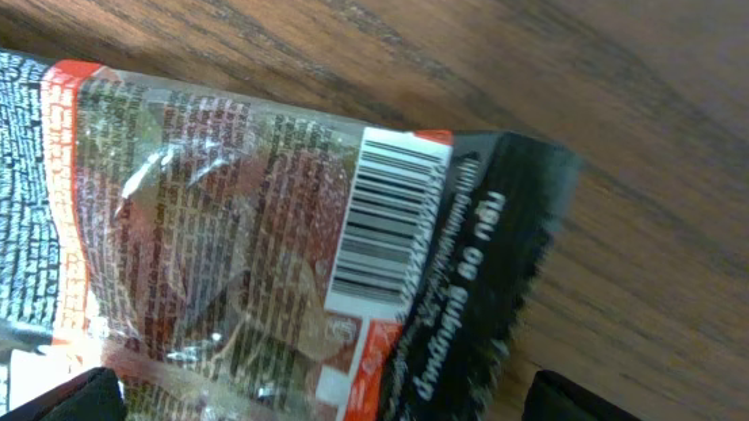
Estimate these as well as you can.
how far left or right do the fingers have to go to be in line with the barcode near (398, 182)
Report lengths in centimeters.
Right by 1.5 centimeters.

